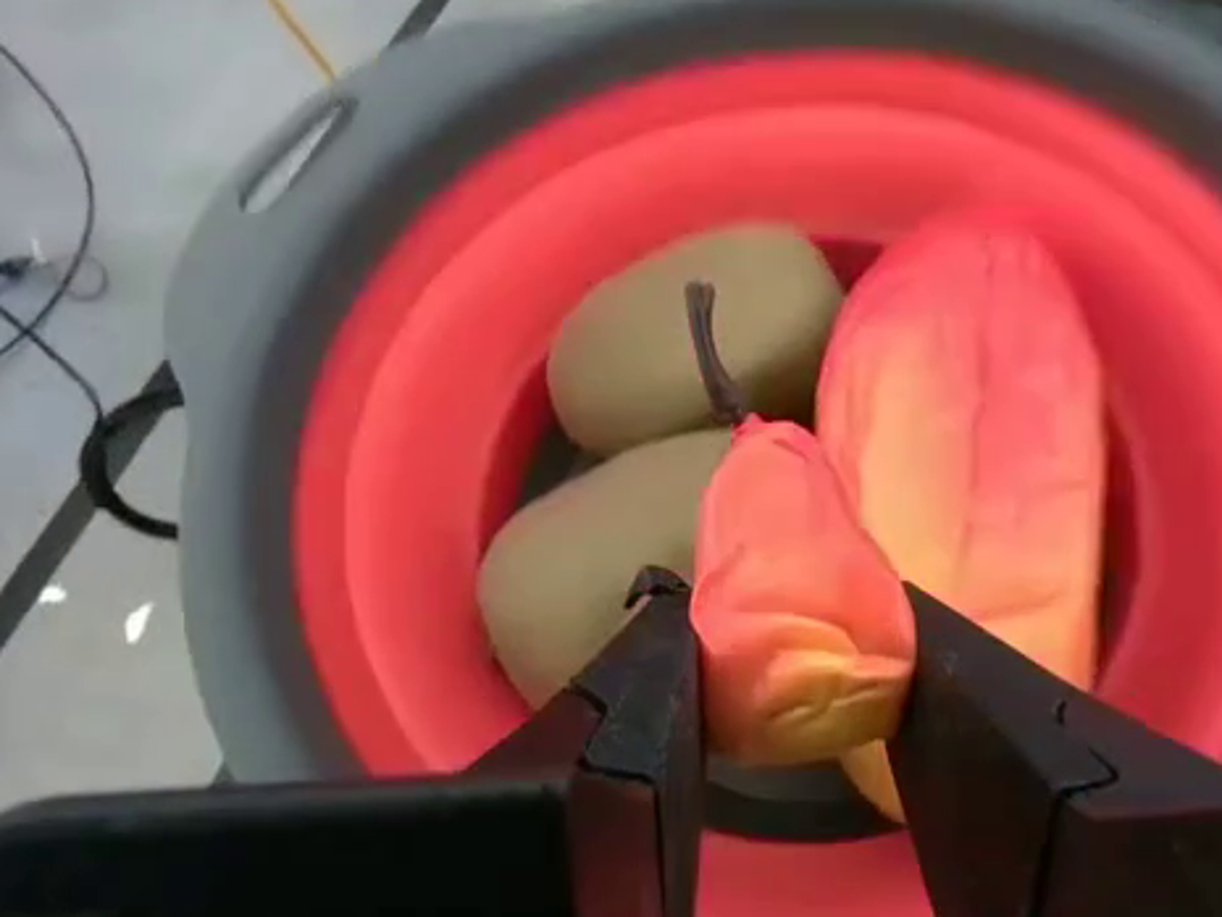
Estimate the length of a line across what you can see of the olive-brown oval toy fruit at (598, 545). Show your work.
Physical size ≈ 5.5 cm
Endpoints: (492, 643), (722, 431)
Apparent size = √((722 − 492)² + (643 − 431)²) = 313 px
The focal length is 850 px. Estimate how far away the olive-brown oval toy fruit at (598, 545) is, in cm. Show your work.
Distance from the camera = focal length × physical size ÷ apparent size = 850 × 5.5 ÷ 313 = 14.9 cm
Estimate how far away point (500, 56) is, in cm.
17.2
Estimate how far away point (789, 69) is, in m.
0.181
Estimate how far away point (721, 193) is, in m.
0.190
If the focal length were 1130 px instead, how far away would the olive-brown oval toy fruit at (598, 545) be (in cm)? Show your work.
Distance from the camera = focal length × physical size ÷ apparent size = 1130 × 5.5 ÷ 313 = 19.9 cm
